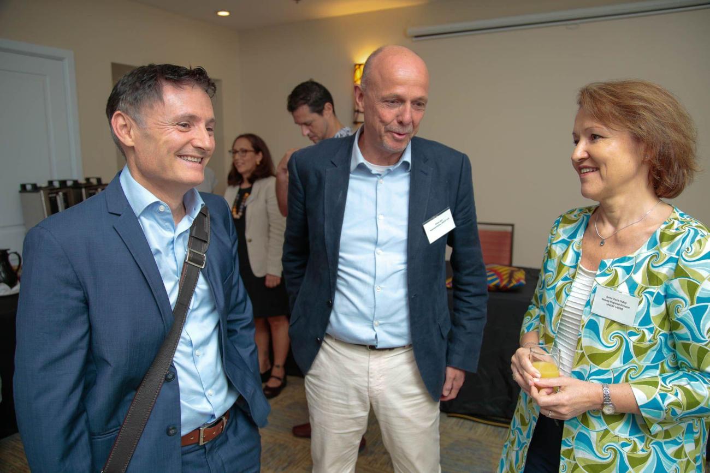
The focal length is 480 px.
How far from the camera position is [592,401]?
1051 mm

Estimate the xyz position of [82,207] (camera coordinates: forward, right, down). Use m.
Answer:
(1.03, -0.58, -0.06)

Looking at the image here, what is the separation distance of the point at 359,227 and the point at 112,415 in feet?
2.77

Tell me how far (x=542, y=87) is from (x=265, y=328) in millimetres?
3454

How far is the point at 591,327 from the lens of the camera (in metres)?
1.12

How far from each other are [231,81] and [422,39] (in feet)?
8.57

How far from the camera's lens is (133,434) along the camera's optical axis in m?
1.05

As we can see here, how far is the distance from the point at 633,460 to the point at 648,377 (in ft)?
0.65

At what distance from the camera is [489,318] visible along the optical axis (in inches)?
111

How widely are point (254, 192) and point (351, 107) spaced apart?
277 centimetres

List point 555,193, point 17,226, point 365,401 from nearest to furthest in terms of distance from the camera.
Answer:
point 365,401 < point 17,226 < point 555,193

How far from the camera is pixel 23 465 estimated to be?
2518mm

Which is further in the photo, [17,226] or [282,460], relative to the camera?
[17,226]

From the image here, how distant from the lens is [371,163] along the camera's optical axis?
1575 mm

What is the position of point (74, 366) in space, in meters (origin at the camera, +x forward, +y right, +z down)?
(0.96, -0.56, 0.26)

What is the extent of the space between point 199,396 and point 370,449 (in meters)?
1.71

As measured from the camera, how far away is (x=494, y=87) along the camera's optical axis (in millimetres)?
4895

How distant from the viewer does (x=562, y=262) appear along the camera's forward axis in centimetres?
125

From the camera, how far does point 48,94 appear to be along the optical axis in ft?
13.8

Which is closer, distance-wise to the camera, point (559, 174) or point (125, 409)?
point (125, 409)

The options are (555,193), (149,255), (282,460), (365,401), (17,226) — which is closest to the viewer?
(149,255)

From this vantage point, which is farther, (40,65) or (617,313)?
(40,65)

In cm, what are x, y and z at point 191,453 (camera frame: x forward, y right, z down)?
(117, -39, 52)
